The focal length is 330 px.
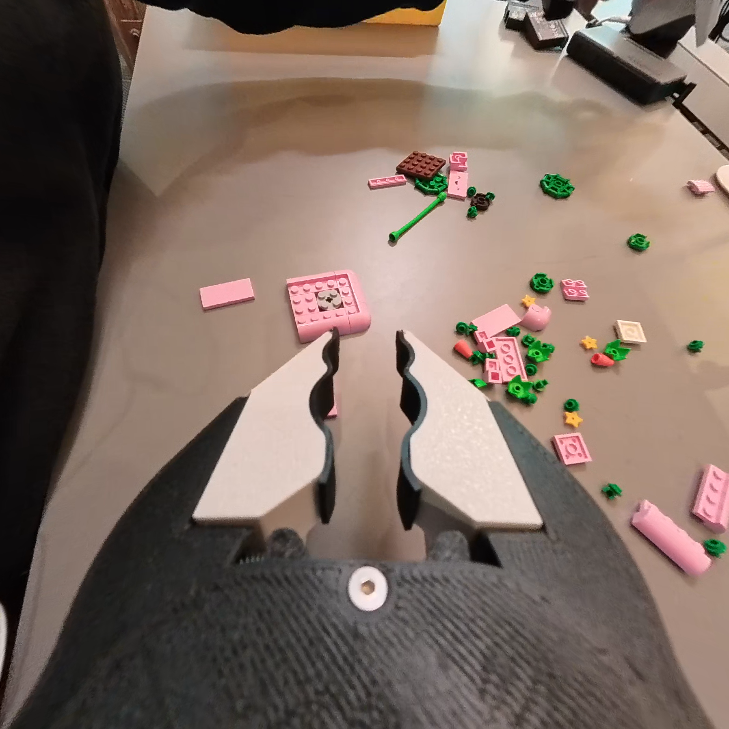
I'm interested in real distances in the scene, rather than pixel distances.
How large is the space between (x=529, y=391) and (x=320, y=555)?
15.1 centimetres

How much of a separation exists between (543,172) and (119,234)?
1.166 feet

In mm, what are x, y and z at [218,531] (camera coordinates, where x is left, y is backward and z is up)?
(27, -62, -31)

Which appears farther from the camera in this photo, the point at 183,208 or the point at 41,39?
the point at 183,208

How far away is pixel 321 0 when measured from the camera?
289 millimetres

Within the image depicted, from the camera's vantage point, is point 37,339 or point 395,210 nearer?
point 37,339

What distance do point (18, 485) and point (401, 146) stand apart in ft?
1.169

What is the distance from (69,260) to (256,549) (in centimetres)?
20.7

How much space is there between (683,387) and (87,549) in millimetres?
346

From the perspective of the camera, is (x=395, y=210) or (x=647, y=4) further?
(x=647, y=4)

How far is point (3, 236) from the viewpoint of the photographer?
153 millimetres

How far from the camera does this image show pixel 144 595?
5.3 cm

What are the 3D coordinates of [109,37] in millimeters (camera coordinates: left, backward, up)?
(164, -212, 211)

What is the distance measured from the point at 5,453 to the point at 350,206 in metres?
0.253

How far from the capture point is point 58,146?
6.82 inches

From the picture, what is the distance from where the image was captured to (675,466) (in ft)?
0.610

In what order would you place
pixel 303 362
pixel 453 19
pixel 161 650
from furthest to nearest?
1. pixel 453 19
2. pixel 303 362
3. pixel 161 650

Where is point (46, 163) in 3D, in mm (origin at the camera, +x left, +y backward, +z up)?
(160, -167, 101)

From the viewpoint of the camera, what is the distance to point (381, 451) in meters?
0.180

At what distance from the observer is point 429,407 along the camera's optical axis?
0.091m

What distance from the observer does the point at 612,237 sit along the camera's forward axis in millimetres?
267

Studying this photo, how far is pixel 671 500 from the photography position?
177mm

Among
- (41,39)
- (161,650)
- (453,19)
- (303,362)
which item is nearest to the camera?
(161,650)
